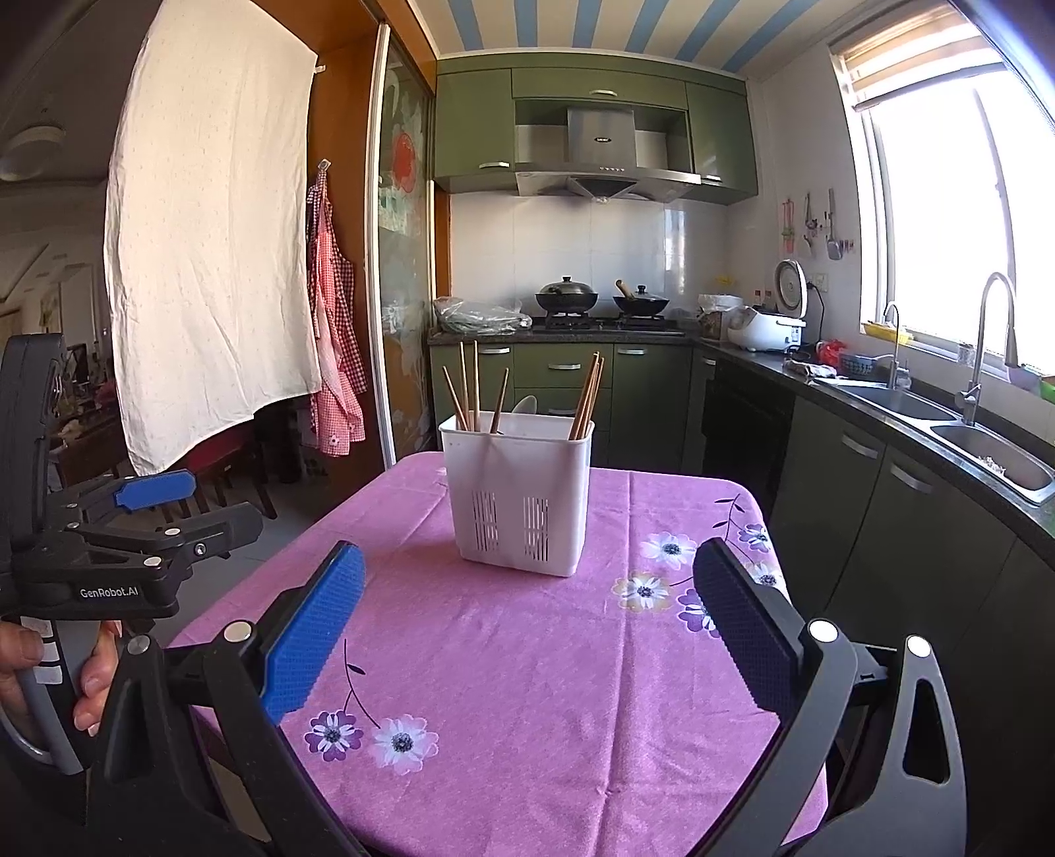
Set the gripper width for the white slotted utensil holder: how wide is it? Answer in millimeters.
~139mm

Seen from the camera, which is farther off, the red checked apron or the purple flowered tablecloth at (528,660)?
the red checked apron

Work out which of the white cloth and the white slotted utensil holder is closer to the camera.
the white slotted utensil holder

